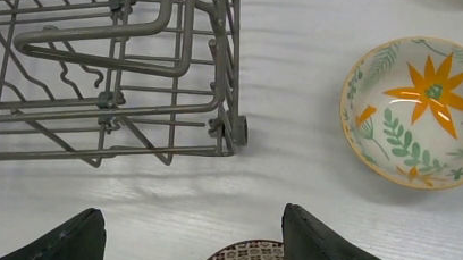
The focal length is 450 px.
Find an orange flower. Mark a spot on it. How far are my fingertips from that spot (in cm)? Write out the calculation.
Where the fingertips would meet: pixel (193, 218), depth ≈ 14.9 cm
Orange flower: pixel (431, 87), depth ≈ 37.1 cm
Ahead = object depth - fingertip depth = 37.1 - 14.9 = 22.2 cm
Right of the fingertips ≈ 19.0 cm
Down from the fingertips ≈ -7.9 cm
Total distance = sqrt(ahead^2 + right^2 + down^2) = sqrt(22.2^2 + 19.0^2 + (-7.9)^2) = 30.3 cm
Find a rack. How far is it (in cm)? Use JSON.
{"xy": [8, 21], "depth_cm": 45.0}
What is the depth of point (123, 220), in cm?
40.4
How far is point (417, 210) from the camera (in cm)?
36.3
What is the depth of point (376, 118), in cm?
37.9
